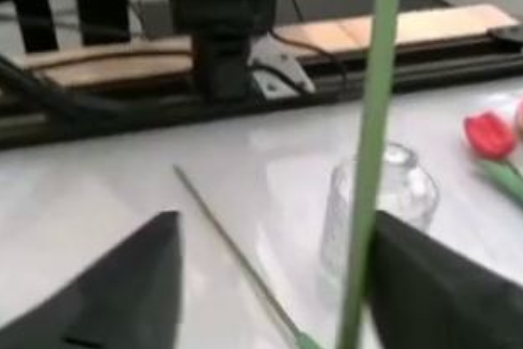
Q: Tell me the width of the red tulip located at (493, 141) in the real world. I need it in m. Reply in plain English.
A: Close to 0.044 m.
